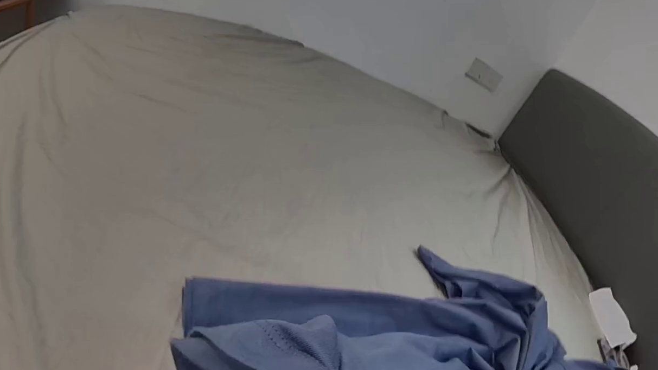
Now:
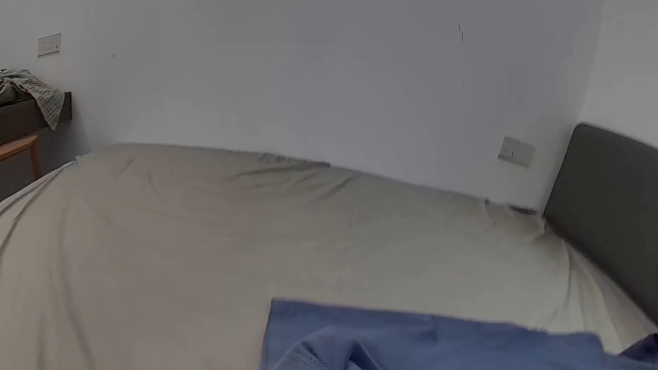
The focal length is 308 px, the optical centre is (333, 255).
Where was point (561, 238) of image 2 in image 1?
[507, 162]
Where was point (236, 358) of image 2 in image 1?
[181, 130]
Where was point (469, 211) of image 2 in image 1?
[422, 110]
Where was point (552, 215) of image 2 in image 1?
[506, 142]
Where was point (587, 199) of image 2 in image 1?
[539, 134]
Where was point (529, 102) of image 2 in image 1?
[507, 35]
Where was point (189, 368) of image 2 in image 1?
[142, 131]
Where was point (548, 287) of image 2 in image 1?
[474, 178]
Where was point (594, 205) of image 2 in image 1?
[545, 139]
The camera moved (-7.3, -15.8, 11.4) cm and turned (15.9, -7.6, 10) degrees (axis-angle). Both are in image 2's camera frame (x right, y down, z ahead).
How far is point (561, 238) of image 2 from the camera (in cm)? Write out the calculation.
Match in image 1: (507, 162)
Lens distortion: too large to triangulate
Estimated depth ≈ 104.7 cm
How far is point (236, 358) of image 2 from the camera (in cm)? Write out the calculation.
Match in image 1: (181, 130)
Lens distortion: too large to triangulate
Estimated depth ≈ 36.0 cm
